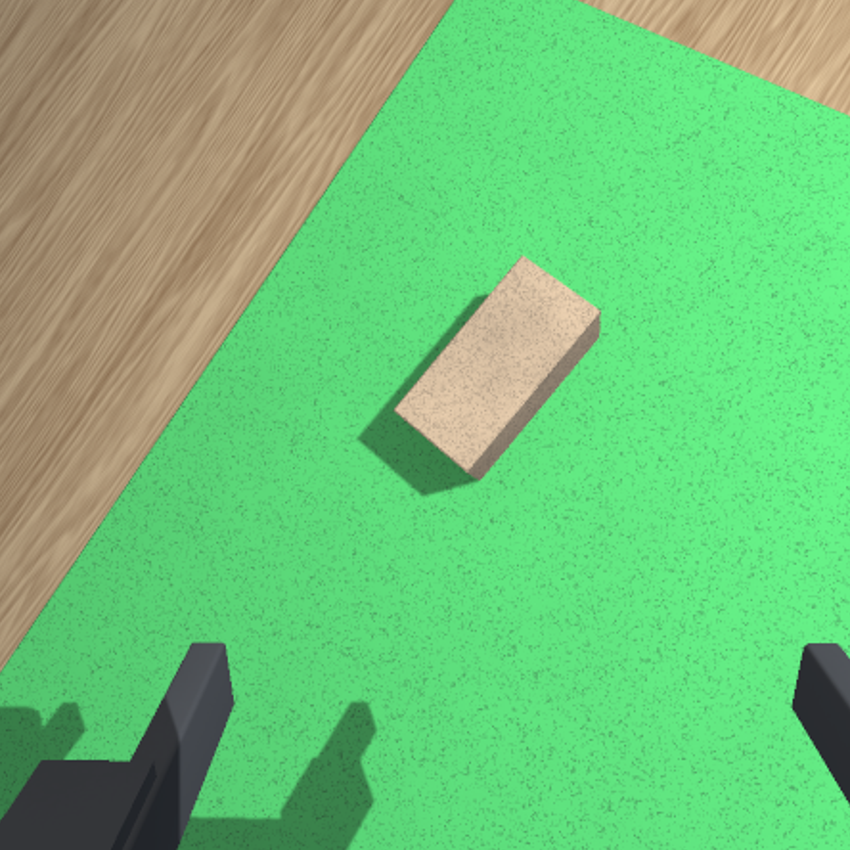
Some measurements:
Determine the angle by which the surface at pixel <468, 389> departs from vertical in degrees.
90
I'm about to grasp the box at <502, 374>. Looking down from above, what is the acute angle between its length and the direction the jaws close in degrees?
49
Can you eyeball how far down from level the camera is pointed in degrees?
74
